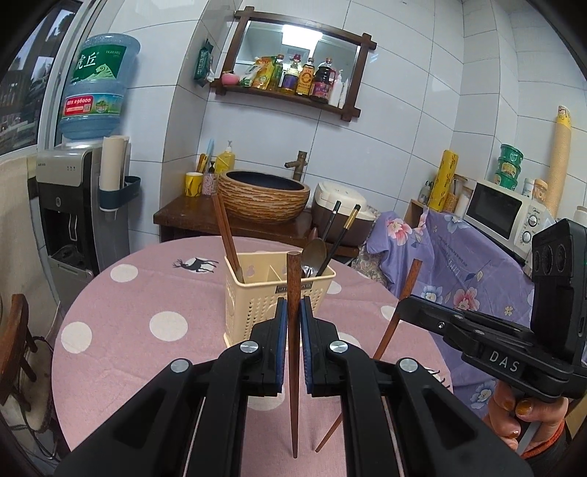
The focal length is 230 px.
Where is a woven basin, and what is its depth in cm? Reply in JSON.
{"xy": [264, 195], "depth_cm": 74.9}
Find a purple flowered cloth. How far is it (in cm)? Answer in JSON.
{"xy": [459, 257], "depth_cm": 81.4}
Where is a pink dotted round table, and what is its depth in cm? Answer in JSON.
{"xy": [121, 330], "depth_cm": 27.3}
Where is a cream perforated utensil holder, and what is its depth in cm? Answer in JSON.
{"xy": [257, 305], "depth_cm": 26.5}
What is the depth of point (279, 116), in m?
1.001
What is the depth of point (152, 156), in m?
0.665
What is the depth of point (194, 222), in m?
0.731
